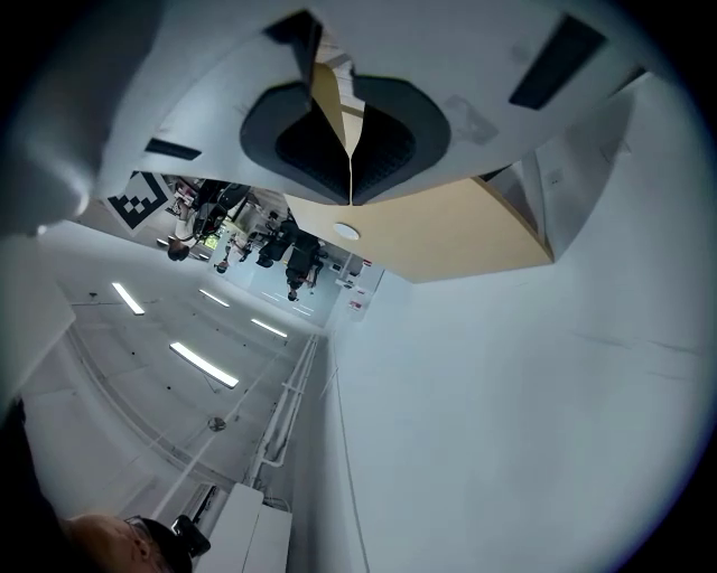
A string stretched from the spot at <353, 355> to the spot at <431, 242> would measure 1.67 metres.
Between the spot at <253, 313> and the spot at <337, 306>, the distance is 2.38 metres.
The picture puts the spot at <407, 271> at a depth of 1.08 metres.
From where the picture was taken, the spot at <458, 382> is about 0.52 metres away.
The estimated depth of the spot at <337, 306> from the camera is 4.60 metres.
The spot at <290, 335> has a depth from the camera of 4.35 metres.
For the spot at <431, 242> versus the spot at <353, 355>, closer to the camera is the spot at <431, 242>.
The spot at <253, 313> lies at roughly 4.25 metres from the camera.
